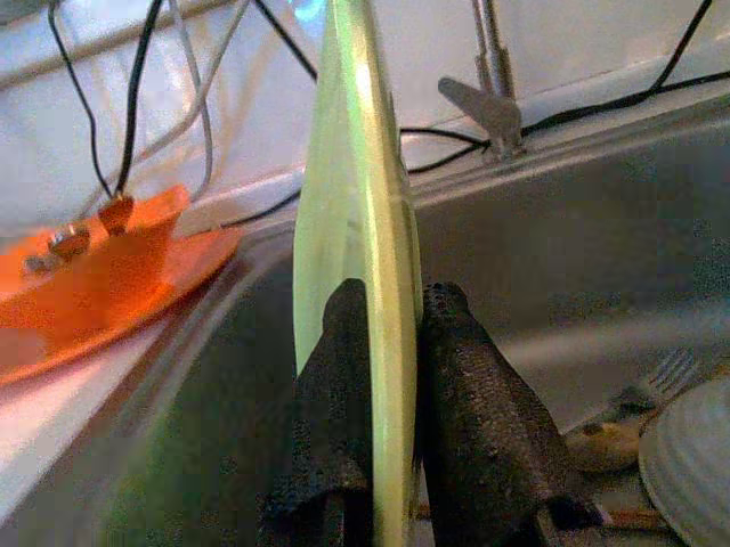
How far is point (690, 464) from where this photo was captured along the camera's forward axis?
0.28m

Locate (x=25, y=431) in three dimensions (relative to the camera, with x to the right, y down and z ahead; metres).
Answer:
(-0.172, 0.083, 0.230)

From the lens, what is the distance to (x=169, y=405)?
0.755ft

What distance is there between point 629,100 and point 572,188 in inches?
4.98

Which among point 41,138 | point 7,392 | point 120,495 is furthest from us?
point 41,138

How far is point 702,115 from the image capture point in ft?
1.19

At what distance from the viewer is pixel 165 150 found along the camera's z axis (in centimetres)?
45.7

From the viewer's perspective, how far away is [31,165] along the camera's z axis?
0.47m

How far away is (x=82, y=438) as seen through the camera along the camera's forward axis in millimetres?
211

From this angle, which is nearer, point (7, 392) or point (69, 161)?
point (7, 392)

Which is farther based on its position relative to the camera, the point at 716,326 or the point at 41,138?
the point at 41,138

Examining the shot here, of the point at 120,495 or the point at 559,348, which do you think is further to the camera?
the point at 559,348

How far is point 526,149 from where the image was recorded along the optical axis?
1.341 feet

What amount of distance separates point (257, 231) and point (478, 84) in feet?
0.83

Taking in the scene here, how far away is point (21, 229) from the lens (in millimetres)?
504

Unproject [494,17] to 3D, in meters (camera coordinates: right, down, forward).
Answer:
(0.104, -0.202, 0.369)

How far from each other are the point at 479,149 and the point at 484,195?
76 mm

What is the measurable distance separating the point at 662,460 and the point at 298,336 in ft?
0.84

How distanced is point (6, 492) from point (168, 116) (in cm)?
34.6

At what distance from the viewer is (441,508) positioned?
6.1cm

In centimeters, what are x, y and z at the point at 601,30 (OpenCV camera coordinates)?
(21.8, -21.8, 41.9)

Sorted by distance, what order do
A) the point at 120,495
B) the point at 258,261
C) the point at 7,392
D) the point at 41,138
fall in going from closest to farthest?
1. the point at 120,495
2. the point at 7,392
3. the point at 258,261
4. the point at 41,138

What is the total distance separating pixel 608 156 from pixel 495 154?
0.09m
